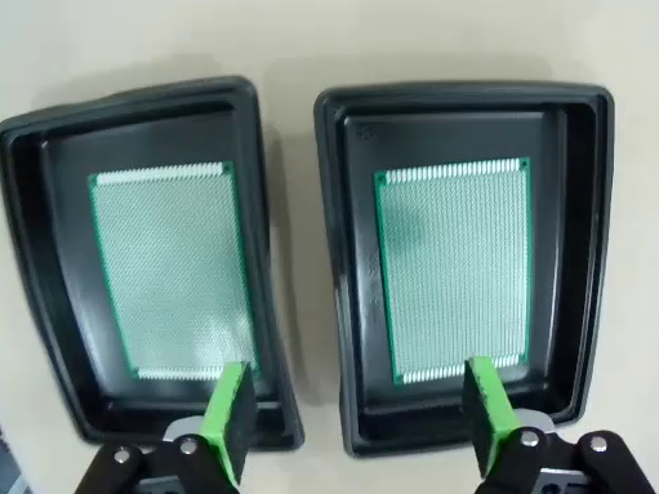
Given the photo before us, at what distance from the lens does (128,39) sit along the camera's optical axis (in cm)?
19.9

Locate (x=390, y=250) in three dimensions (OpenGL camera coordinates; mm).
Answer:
(30, -2, -230)

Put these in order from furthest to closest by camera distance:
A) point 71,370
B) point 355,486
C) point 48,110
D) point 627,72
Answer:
point 355,486
point 71,370
point 627,72
point 48,110

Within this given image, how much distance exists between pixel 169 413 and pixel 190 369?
0.108ft

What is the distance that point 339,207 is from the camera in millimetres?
196

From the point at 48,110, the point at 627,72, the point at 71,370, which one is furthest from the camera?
the point at 71,370

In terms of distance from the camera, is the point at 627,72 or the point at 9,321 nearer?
the point at 627,72

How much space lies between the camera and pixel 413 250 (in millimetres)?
230

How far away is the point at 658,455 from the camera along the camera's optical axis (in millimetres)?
286

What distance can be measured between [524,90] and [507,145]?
1.45 inches

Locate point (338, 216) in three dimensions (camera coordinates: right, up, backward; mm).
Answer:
(4, 13, -197)

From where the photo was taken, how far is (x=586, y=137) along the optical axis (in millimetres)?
193

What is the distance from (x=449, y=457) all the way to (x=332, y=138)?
217 mm

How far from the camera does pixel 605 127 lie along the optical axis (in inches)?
7.21

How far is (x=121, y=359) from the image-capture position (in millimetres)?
251

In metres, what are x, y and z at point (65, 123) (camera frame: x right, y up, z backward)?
(-0.121, 0.055, -0.183)

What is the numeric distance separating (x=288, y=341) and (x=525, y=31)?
0.203 meters

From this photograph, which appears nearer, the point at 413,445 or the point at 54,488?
the point at 413,445

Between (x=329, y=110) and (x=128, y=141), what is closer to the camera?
(x=329, y=110)

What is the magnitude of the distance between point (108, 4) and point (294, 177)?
13.2 centimetres

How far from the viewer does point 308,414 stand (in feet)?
0.864

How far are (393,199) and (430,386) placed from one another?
11.1 centimetres

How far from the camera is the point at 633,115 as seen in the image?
0.208 metres
